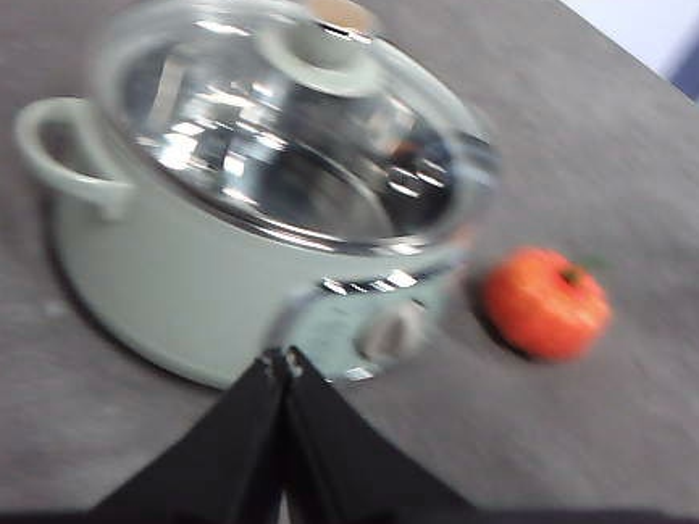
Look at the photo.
Counting everything to the gripper's right as seen by the camera, is the knob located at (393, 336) one of the things counted? Answer: yes
Were the orange pumpkin exchanged with an item placed at the very middle of the picture, in which direction, left or right, would the orange pumpkin be carried? Answer: left
After a quarter turn counterclockwise, is the knob above or below the orange pumpkin? Answer: below
